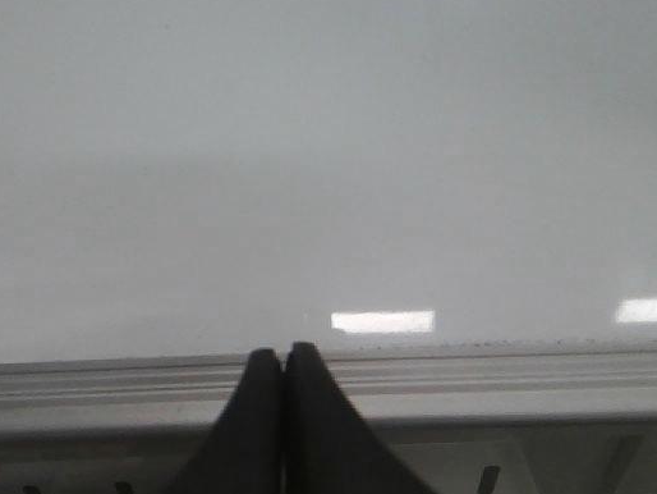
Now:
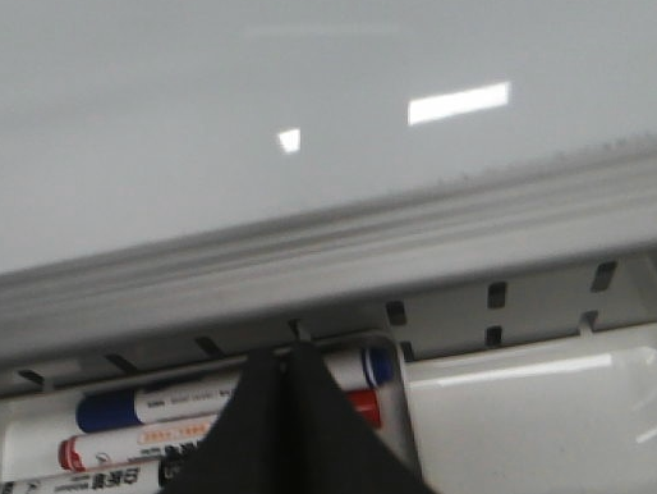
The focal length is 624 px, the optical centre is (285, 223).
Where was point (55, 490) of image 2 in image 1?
out of view
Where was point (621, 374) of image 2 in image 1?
out of view
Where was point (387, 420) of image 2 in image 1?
out of view
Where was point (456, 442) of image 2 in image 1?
out of view
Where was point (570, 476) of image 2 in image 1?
out of view
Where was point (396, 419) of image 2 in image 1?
out of view
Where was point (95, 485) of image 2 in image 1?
out of view
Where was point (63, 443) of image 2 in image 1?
out of view
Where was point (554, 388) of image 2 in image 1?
out of view
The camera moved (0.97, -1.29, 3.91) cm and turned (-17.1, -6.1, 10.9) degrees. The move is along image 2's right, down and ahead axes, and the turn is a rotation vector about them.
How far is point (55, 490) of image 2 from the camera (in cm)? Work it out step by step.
In image 1: out of view, so can't triangulate
Depth: about 27.6 cm
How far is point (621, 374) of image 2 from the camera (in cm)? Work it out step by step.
In image 1: out of view, so can't triangulate
Depth: about 29.4 cm
